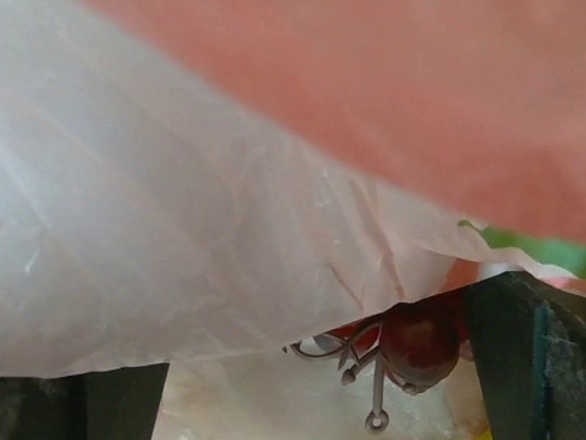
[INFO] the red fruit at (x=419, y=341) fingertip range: 3.5 centimeters
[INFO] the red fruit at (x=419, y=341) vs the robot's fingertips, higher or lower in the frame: lower
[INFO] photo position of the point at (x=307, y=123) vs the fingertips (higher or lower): higher
